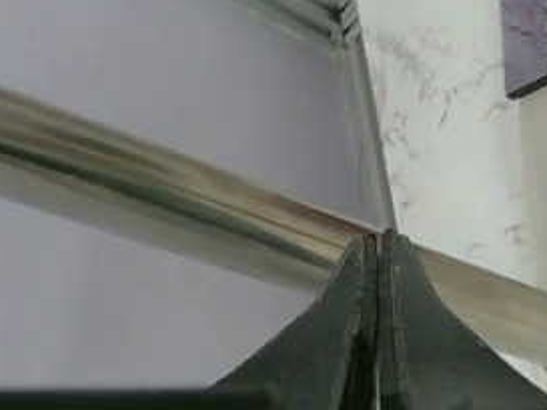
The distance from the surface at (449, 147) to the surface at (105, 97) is 22.0 cm.
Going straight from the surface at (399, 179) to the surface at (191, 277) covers 14.3 cm.
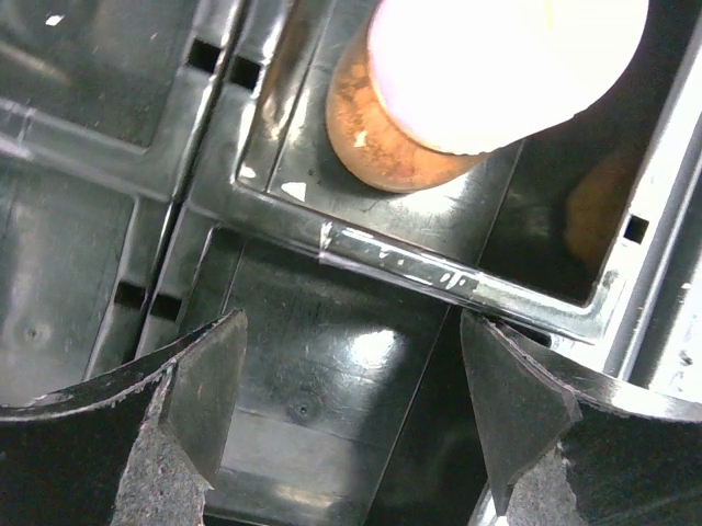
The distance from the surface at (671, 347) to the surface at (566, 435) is 17.0 cm.
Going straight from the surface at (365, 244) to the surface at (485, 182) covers 9.3 cm.
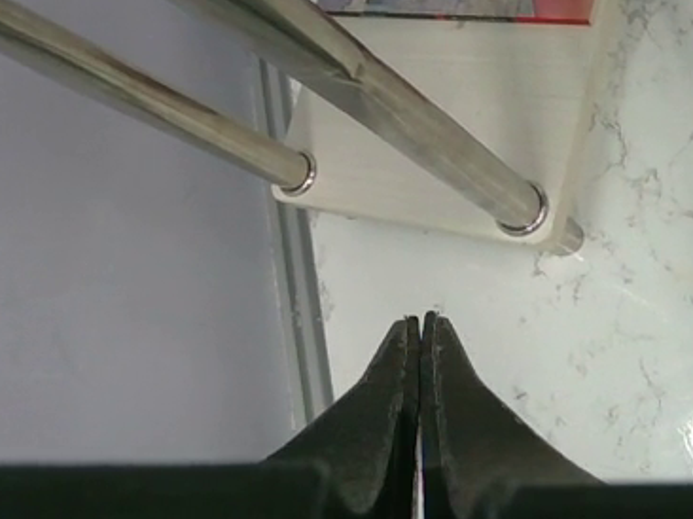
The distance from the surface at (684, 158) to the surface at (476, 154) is 16.4 cm.
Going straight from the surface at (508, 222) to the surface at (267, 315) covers 26.9 cm.
